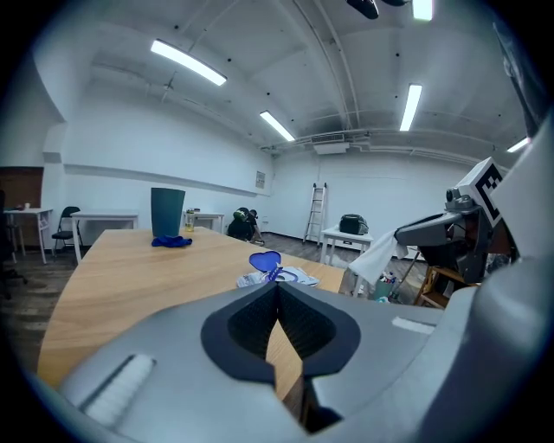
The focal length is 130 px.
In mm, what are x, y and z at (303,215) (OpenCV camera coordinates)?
(902, -91, 4204)

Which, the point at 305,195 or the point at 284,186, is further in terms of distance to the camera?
the point at 284,186

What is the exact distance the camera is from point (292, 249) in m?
3.22

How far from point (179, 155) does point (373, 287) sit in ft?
13.89

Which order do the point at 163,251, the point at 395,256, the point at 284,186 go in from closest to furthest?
1. the point at 163,251
2. the point at 395,256
3. the point at 284,186

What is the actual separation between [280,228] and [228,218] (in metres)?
1.88

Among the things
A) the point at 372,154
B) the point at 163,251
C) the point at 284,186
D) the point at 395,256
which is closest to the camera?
the point at 163,251

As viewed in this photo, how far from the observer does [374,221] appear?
305.2 cm

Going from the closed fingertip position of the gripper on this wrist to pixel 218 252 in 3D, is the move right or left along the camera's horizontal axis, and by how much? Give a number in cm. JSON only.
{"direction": "left", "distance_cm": 27.3}

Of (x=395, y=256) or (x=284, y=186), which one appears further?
(x=284, y=186)

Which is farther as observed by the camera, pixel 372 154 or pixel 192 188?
pixel 372 154

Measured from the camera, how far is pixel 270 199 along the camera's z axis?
4.99 meters

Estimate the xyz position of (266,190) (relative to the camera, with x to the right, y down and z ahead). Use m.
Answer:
(-0.359, -1.010, 4.793)

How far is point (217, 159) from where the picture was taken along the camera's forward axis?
9.943 ft

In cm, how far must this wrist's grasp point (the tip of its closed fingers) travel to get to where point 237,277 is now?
32.1

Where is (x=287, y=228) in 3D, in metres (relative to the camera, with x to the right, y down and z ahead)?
(0.418, 0.387, 4.509)

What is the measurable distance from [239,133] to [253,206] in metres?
2.35

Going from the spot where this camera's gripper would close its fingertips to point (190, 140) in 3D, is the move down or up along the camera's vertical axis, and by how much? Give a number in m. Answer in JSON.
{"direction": "up", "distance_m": 1.783}

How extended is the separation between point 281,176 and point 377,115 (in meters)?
3.53

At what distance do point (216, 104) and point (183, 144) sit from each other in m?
1.21

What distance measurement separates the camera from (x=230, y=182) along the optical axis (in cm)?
348.5

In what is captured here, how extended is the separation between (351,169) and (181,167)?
14.440 ft

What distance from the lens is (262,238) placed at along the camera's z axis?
415.1 centimetres

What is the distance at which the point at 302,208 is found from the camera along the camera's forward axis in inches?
166.74

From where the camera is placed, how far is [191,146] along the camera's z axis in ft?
7.92

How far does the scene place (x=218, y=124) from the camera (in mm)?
2811

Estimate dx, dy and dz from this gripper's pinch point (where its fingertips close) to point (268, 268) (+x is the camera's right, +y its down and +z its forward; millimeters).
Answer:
(-29, 102, 271)
